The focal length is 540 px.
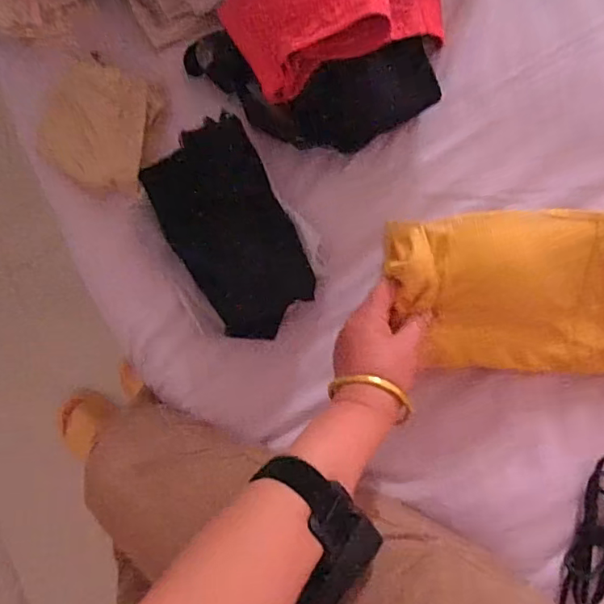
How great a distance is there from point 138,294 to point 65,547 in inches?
32.29

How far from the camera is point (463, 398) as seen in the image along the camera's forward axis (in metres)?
0.49

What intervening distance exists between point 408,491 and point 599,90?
39.5 cm

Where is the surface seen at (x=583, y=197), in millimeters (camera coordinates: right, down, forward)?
(250, -93, 482)

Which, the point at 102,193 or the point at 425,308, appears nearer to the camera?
the point at 425,308

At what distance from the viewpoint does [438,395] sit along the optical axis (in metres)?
0.49

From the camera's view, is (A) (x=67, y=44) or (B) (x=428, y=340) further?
(A) (x=67, y=44)

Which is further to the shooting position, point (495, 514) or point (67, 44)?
point (67, 44)

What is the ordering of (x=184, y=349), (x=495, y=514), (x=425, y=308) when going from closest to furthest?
(x=425, y=308), (x=495, y=514), (x=184, y=349)

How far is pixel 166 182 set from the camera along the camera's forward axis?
0.49 meters

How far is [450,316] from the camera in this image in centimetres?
43.6

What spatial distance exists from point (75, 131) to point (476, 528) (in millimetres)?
521

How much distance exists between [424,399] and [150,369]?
27.0 centimetres

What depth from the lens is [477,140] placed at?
0.49 m

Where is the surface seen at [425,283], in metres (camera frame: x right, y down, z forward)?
(0.097, -0.014, 0.423)

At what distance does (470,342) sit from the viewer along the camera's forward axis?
448 millimetres

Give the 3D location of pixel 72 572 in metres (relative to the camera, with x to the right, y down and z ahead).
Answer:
(-0.450, 0.530, 1.061)

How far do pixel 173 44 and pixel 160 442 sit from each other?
1.274 feet

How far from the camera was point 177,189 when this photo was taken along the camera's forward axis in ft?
1.61

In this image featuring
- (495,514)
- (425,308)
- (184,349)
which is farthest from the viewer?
(184,349)

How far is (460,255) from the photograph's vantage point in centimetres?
42.2

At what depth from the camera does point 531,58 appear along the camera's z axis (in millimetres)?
491

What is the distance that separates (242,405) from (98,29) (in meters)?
0.41
